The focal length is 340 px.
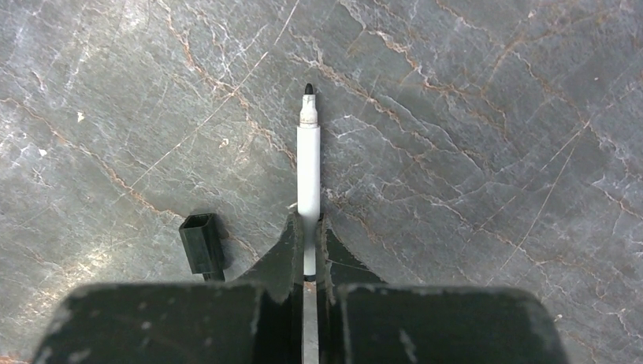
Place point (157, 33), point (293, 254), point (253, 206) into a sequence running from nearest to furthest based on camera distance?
1. point (293, 254)
2. point (157, 33)
3. point (253, 206)

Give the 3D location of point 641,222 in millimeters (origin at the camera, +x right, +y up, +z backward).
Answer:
(147, -19, -158)

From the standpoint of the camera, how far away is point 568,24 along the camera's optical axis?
0.416 ft

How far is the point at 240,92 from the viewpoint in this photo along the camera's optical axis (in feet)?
0.433

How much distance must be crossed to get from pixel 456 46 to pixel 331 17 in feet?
0.158

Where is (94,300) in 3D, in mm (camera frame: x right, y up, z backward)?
(-23, -12, -33)

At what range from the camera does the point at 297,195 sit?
149 millimetres

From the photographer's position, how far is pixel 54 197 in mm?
146

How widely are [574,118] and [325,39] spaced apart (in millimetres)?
106

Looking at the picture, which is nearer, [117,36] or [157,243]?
[117,36]

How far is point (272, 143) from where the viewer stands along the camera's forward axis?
14.0 cm

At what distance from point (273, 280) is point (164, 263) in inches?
4.08

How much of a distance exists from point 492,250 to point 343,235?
7.1 centimetres

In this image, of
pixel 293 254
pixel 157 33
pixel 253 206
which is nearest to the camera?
pixel 293 254

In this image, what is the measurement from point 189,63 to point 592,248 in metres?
0.198

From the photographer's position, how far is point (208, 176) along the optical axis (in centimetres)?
14.4

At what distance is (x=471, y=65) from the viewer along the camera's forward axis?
0.429 ft

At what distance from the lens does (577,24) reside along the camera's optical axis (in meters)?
0.127

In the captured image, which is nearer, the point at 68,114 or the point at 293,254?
the point at 293,254

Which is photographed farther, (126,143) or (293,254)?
(126,143)

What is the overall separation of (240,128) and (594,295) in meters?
0.192

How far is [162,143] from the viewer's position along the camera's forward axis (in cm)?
13.8

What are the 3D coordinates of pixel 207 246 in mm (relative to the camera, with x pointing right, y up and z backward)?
(-48, -27, -143)
